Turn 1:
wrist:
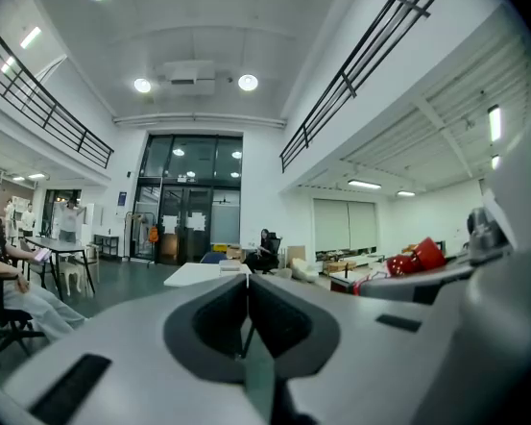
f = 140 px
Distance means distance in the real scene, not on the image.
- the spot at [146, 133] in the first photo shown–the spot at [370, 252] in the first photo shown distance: 9.68 m.
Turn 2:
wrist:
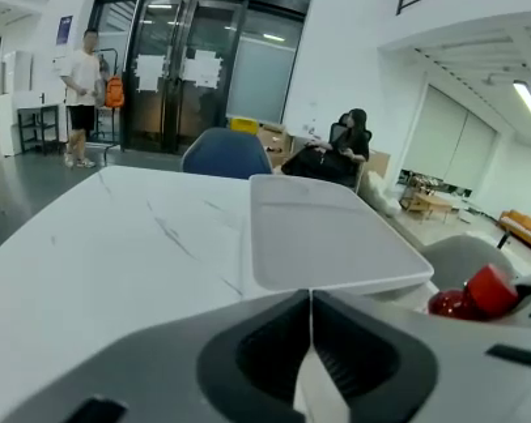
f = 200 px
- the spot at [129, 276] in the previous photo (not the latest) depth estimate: 2.22 m.
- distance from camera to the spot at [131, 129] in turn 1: 3.35 m.
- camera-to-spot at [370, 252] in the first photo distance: 5.43 m.
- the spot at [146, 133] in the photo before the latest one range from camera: 3.58 m.
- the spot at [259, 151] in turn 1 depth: 4.54 m.
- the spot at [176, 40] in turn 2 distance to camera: 2.23 m.
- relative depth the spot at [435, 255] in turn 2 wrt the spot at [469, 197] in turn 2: -3.36 m.
